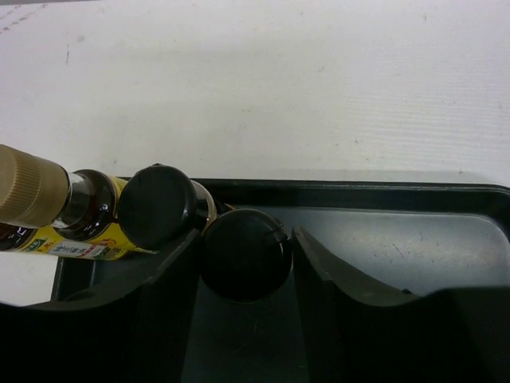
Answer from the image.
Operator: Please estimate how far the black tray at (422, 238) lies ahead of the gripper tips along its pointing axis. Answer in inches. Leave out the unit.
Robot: 1.4
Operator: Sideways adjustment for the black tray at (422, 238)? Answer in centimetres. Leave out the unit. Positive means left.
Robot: -12.2
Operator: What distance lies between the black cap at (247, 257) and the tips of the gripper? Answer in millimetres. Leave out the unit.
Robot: 19
